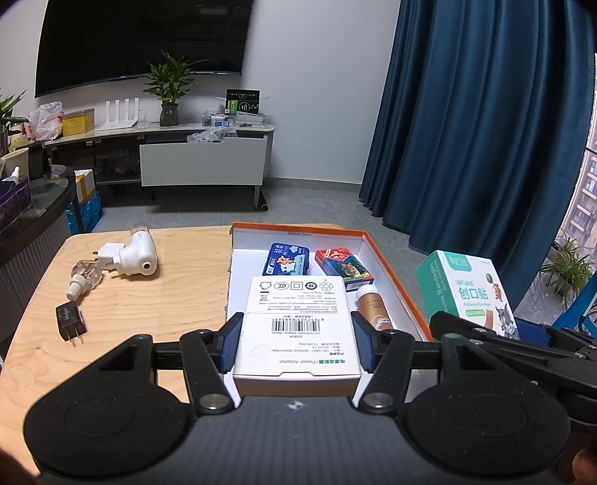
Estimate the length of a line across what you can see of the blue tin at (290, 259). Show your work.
Actual span ≈ 6.0 cm
Edges: (266, 259), (309, 259)
Span in the image = 309 - 266 = 43 px
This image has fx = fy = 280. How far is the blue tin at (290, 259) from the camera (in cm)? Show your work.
Depth = focal length * actual span / span in the image = 280 * 6.0 / 43 = 39.1 cm
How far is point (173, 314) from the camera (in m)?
0.315
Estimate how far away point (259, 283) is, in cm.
16.5
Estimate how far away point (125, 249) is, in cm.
33.9
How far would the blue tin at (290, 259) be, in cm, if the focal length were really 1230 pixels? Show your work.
Depth = focal length * actual span / span in the image = 1230 * 6.0 / 43 = 171.6 cm
